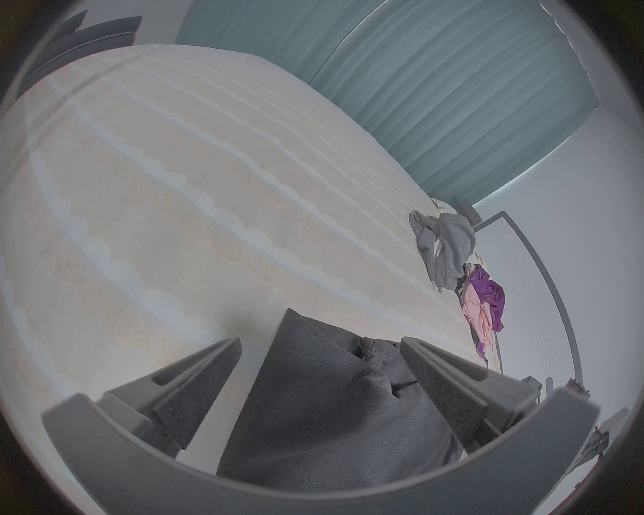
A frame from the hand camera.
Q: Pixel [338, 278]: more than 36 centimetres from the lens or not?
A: no
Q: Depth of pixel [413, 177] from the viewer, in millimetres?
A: 1282 millimetres.
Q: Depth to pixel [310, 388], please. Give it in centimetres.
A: Around 9 centimetres.
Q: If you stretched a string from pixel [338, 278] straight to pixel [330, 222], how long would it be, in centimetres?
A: Around 7 centimetres, point to point.
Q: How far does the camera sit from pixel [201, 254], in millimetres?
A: I'd estimate 100 millimetres.
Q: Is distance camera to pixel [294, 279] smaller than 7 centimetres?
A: no
